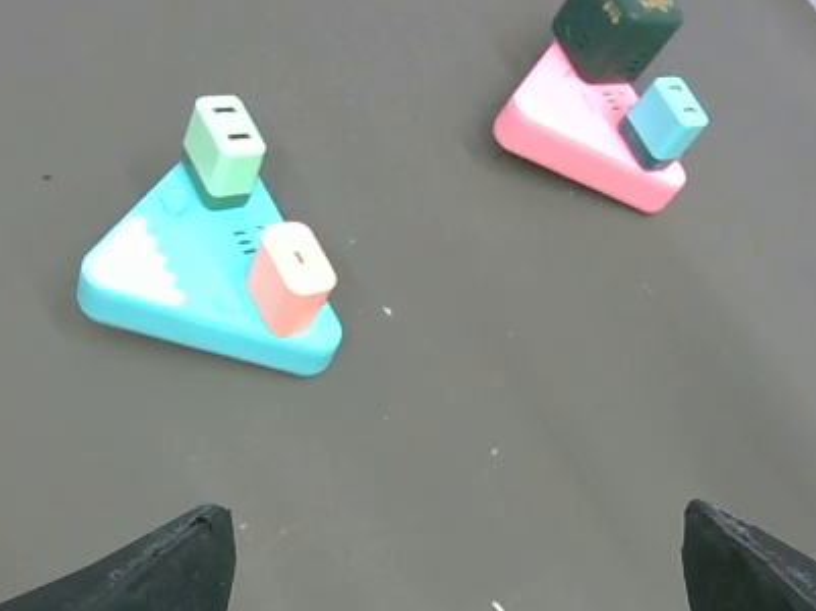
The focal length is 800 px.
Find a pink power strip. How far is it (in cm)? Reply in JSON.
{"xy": [558, 119], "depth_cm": 51.5}
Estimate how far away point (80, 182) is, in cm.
46.4
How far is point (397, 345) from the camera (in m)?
0.478
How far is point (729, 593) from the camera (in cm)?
12.3
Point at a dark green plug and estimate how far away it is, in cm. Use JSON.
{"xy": [617, 17], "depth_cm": 50.5}
